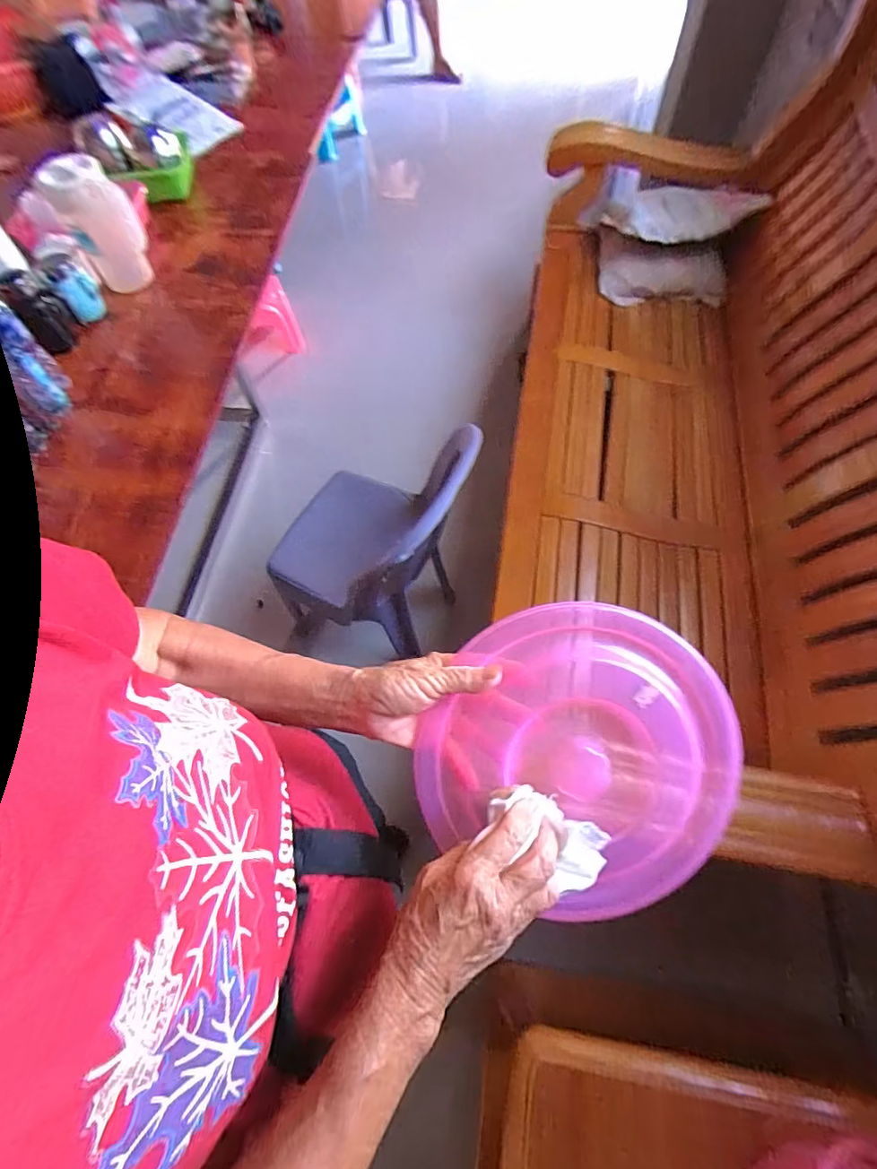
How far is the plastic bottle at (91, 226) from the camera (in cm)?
113.9
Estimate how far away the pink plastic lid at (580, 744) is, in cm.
40.3
